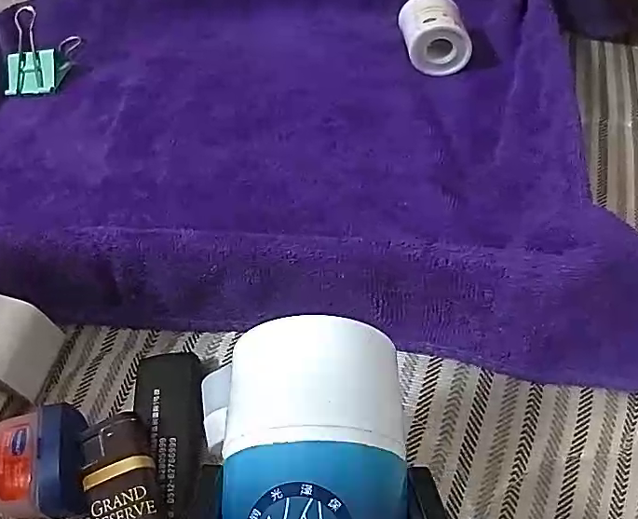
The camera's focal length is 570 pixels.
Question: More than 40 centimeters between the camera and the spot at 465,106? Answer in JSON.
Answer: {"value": false}

